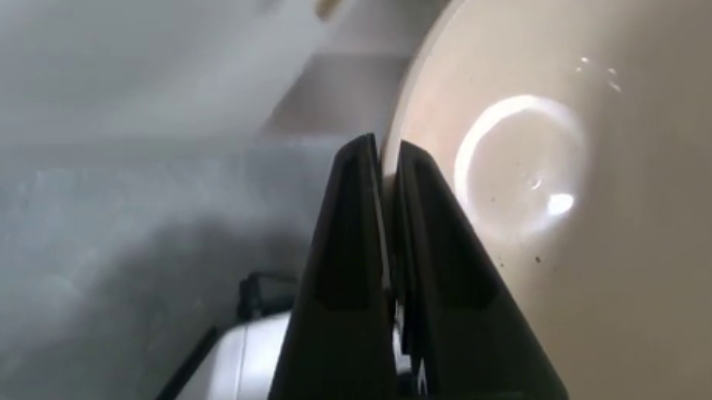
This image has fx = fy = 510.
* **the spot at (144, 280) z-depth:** 74.0 cm.
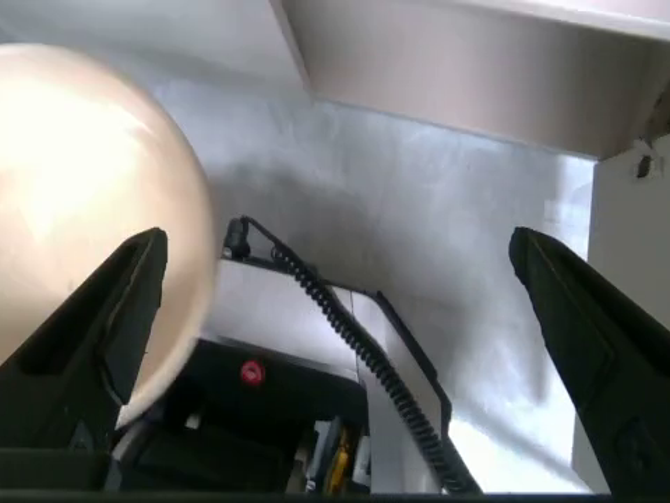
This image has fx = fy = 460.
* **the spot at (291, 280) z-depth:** 50.8 cm.
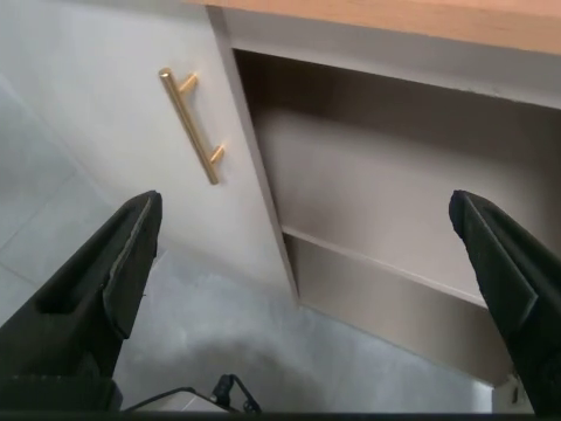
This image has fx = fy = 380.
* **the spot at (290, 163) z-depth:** 62.4 cm.
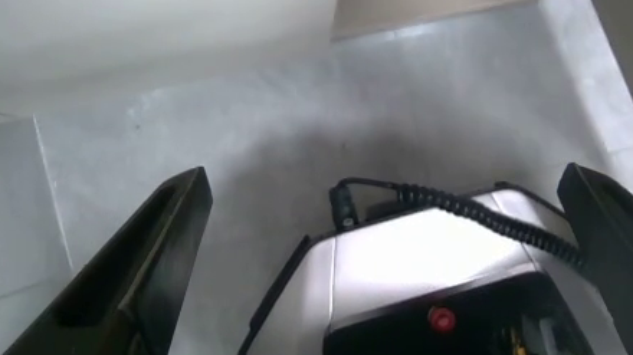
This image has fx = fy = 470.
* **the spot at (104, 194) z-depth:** 70.8 cm.
